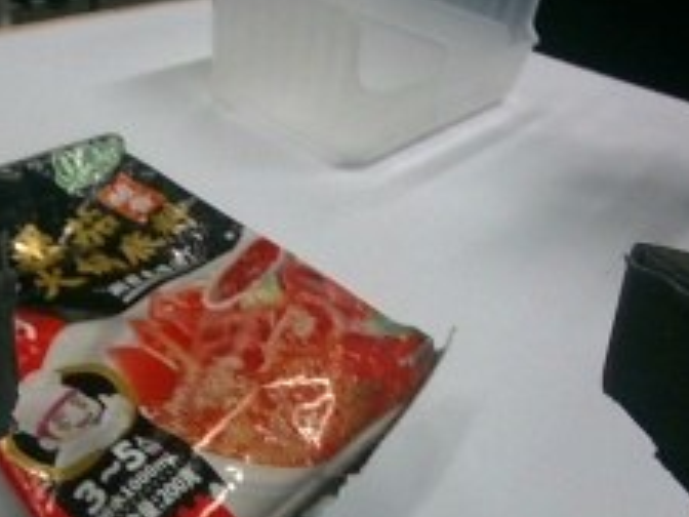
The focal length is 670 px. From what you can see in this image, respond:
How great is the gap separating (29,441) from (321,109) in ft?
0.855

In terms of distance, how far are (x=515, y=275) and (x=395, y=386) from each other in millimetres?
145

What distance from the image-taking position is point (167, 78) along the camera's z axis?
45.2cm

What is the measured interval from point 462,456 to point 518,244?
15.4 cm

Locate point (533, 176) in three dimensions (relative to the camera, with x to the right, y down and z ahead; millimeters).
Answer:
(116, -51, 436)

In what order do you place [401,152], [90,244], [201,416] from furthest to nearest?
[401,152] > [90,244] > [201,416]

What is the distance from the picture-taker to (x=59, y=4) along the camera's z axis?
94.59 inches

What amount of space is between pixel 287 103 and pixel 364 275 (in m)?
0.134

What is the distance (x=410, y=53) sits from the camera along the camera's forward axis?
0.426 meters

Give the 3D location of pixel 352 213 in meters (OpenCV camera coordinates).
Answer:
(0.003, -0.024, 0.358)

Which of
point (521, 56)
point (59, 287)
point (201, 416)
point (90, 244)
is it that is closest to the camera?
point (201, 416)

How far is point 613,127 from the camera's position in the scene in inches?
20.89

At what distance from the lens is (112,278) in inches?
9.61

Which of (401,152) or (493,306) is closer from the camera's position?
(493,306)

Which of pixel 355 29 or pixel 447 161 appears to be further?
pixel 447 161

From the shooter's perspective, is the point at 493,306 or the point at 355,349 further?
the point at 493,306

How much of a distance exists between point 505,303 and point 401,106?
0.428 ft

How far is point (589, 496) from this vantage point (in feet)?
0.791

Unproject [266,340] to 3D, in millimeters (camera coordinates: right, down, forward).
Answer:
(-25, 25, 209)

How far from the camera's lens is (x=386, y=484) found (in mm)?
226

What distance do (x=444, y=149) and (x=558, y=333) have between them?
170 mm

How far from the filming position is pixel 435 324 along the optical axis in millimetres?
298

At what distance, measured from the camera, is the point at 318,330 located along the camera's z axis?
21.5cm
